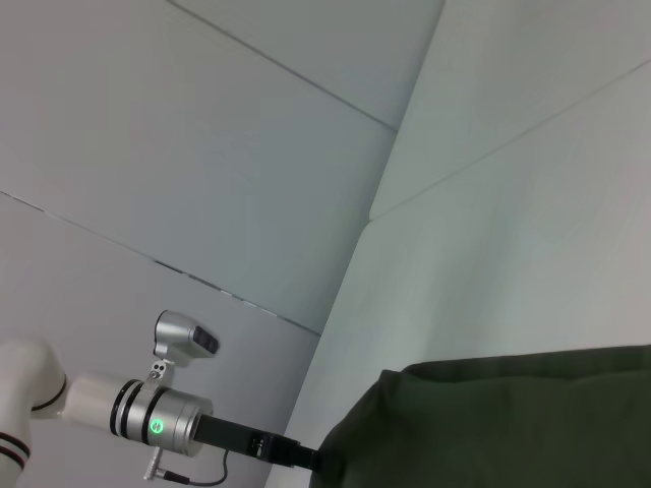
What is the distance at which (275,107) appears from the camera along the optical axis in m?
1.09

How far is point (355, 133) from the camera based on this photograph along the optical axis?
1140 mm

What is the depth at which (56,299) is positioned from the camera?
95.1cm

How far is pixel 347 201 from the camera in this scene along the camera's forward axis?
1.12 m

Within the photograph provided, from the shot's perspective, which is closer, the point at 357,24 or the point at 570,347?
the point at 570,347

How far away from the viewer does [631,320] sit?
1.335ft

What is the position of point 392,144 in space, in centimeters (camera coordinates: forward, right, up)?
(116.1, 11.5, 19.2)

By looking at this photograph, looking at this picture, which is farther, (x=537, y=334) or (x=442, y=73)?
(x=442, y=73)

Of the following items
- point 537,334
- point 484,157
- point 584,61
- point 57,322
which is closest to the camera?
point 537,334

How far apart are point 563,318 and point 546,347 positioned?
0.03 metres

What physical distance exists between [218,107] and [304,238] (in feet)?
0.89

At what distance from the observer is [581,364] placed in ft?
1.36

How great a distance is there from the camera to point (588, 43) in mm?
630

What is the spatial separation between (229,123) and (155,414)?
0.61m

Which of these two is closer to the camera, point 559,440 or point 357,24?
point 559,440

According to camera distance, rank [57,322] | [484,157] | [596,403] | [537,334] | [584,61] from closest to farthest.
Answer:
[596,403] < [537,334] < [584,61] < [484,157] < [57,322]

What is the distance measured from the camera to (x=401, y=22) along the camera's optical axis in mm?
1199

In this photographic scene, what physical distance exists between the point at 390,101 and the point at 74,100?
1.810 ft

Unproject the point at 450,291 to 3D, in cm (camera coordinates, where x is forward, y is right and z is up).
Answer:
(66.0, 12.7, -4.8)

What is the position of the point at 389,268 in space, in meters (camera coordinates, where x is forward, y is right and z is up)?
(0.861, 0.081, -0.031)

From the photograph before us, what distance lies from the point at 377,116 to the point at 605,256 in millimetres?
753

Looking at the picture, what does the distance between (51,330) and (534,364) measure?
752mm

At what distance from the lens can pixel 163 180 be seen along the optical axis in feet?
3.35
